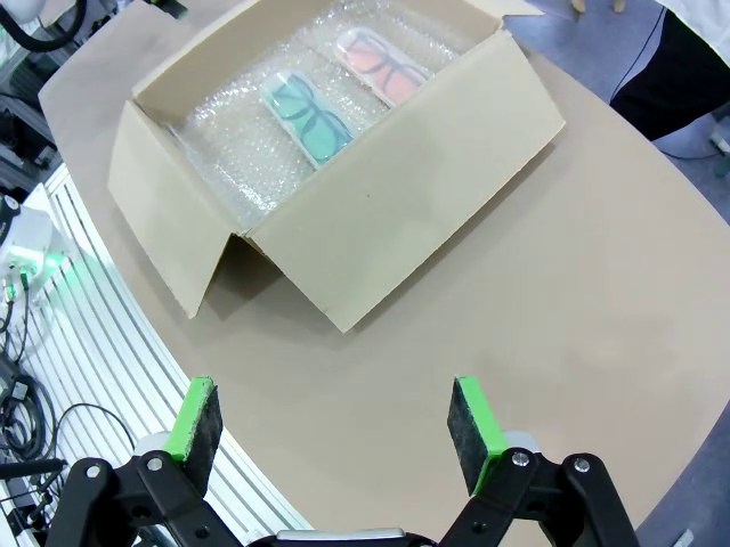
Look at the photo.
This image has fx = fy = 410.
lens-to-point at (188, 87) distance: 442 millimeters.
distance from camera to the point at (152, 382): 576 millimeters.
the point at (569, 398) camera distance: 362 millimeters.
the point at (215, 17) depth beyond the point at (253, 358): 140 millimeters.
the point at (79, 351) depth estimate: 602 millimeters.
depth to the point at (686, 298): 365 millimeters.
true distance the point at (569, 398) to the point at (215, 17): 737 millimeters.
